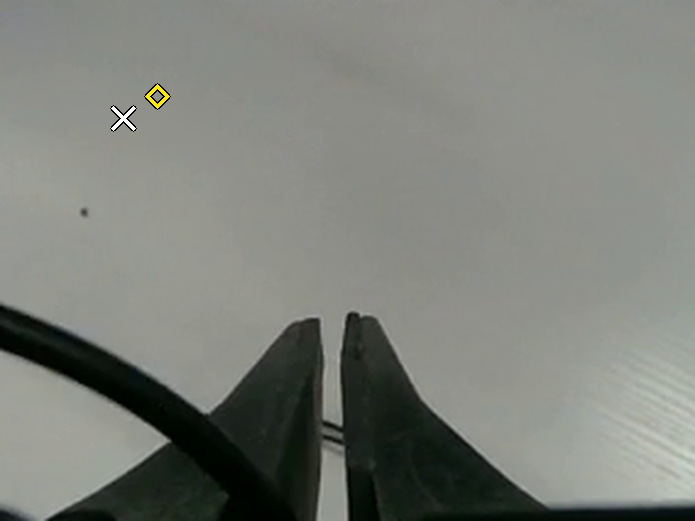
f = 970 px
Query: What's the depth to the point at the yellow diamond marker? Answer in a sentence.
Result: In this image, the depth of the point at the yellow diamond marker is roughly 47.5 cm.
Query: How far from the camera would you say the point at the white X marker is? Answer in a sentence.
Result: In camera coordinates, the point at the white X marker has a depth of 47.4 cm.
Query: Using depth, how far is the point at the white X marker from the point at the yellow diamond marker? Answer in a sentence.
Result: A string stretched from the point at the white X marker to the point at the yellow diamond marker would measure 2.0 cm.
